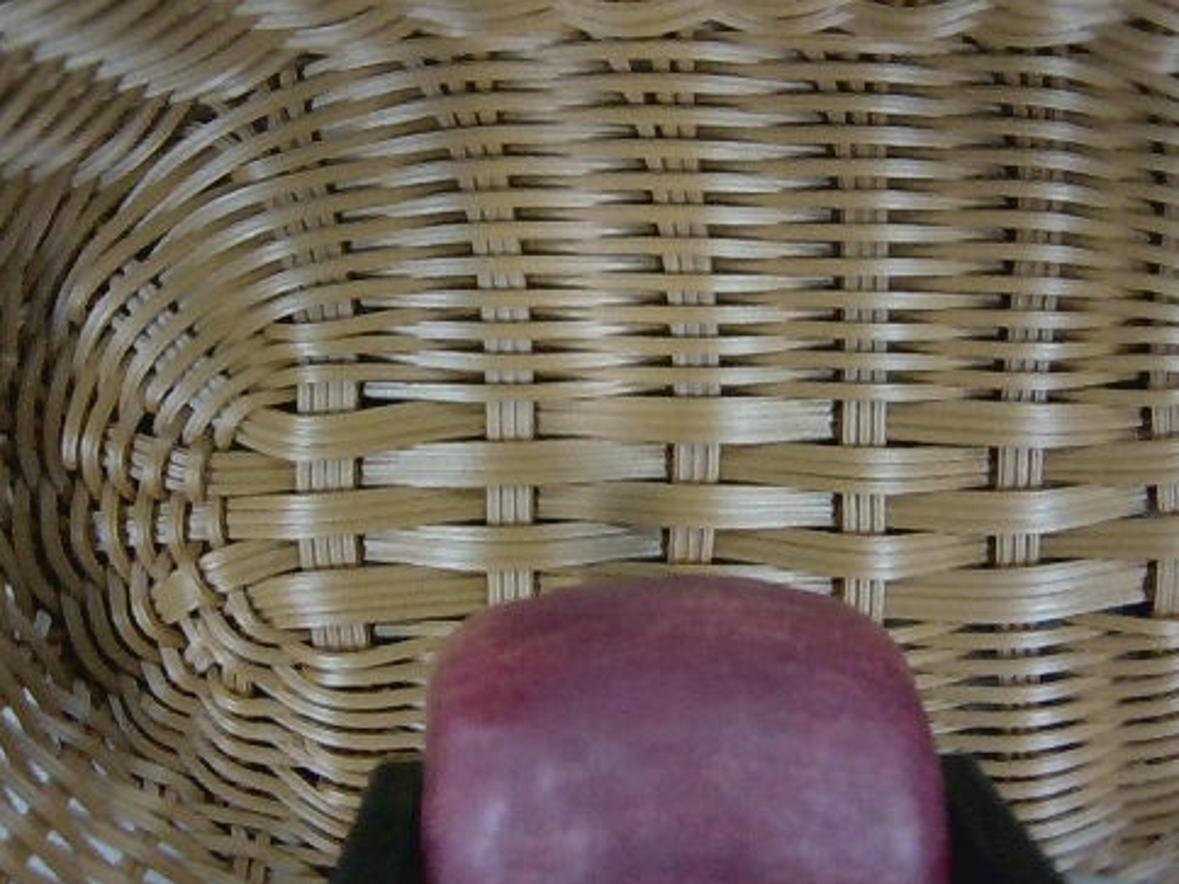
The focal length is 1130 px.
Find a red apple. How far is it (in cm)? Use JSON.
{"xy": [683, 773], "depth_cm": 13.0}
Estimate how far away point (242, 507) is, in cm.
20.9
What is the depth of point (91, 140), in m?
0.18
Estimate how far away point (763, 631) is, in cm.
14.3
